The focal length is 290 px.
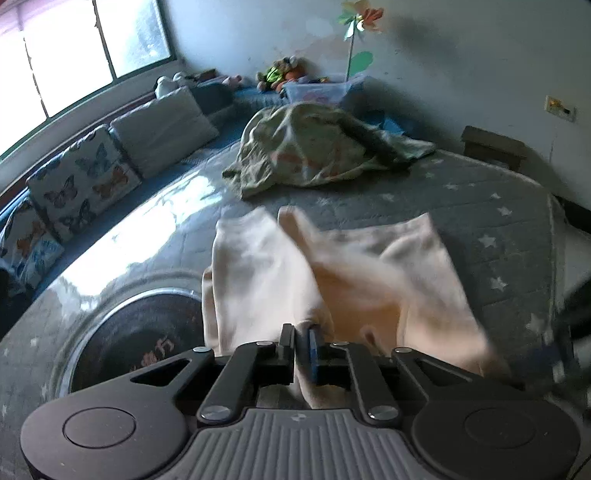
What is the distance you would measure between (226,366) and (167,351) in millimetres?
238

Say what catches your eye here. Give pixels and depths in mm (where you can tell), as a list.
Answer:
- crumpled green garment (314, 152): 454 mm
- cream garment (260, 268)
- grey star-patterned cover (503, 206): 350 mm

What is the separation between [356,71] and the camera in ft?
4.437

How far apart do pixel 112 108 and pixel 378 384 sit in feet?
9.149

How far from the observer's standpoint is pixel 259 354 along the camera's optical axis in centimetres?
9.6

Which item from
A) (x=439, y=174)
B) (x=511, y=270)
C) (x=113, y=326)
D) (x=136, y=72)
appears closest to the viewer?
(x=511, y=270)

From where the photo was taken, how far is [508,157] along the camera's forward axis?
1.065 m

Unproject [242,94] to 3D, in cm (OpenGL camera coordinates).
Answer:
(-40.3, 111.5, -196.3)

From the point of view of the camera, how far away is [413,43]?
1.205m

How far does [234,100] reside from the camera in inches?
80.18

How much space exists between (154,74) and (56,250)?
1943 mm

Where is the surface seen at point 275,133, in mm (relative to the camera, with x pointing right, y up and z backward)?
(-36, 185, -474)

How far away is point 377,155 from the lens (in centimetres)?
46.4

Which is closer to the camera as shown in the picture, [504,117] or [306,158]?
[306,158]

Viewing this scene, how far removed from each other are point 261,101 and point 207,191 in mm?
1620

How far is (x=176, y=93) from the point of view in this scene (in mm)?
1692

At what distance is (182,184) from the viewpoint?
574 mm
